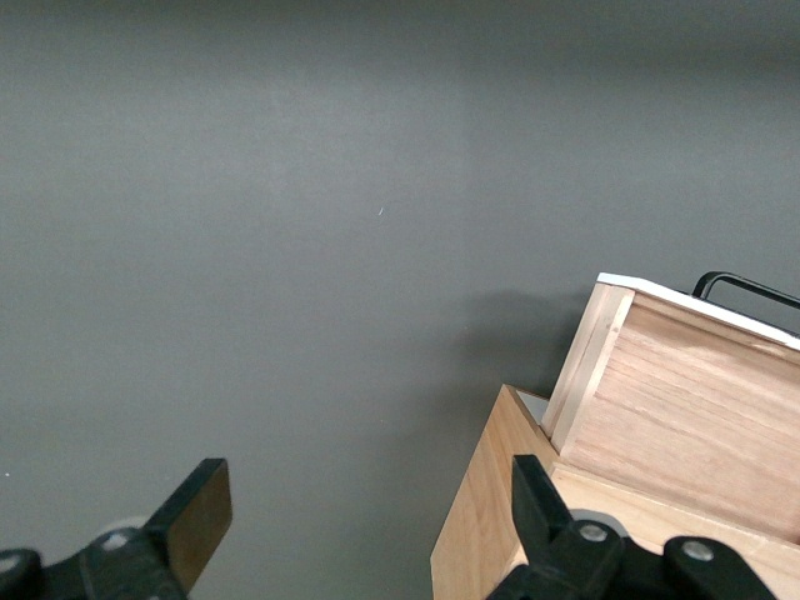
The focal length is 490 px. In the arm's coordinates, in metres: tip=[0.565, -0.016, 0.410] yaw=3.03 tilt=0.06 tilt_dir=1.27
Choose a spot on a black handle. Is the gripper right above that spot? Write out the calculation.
Black handle: at (706, 281)
Where the gripper would land: (399, 307)
Error right in the image ≈ 0.281 m
Error up in the image ≈ 0.040 m
Image right, in the arm's axes = (cos(yaw), sin(yaw)) = (cos(3.03), sin(3.03)) = (-0.994, 0.111)
Image up, in the arm's axes = (-sin(yaw), cos(yaw)) = (-0.111, -0.994)
Move = error right · image right + error up · image up = 0.281 · (-0.994, 0.111) + 0.040 · (-0.111, -0.994) = (-0.284, -0.009) m
New position = tip + move = (0.565, -0.016) + (-0.284, -0.009) = (0.281, -0.025) m
Distance to move = √((-0.284)² + (-0.009)²) = 0.284 m
Lined up (within 0.02 m)? 0.284 ≥ 0.02, so no
